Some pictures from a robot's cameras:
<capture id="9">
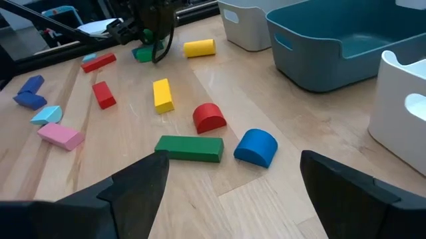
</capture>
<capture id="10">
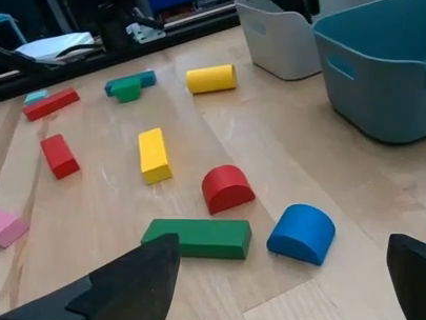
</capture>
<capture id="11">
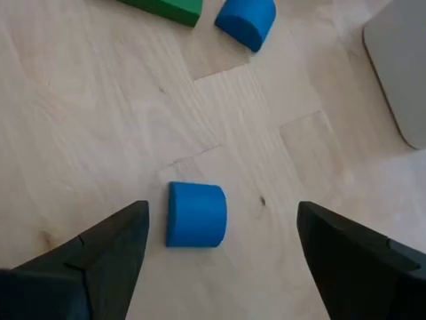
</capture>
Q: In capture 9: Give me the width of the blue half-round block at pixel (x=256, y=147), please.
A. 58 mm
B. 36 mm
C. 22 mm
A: B
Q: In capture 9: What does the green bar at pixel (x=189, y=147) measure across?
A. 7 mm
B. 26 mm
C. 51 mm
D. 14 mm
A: B
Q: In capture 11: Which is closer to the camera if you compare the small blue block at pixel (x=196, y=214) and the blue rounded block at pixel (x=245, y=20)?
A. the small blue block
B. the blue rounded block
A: A
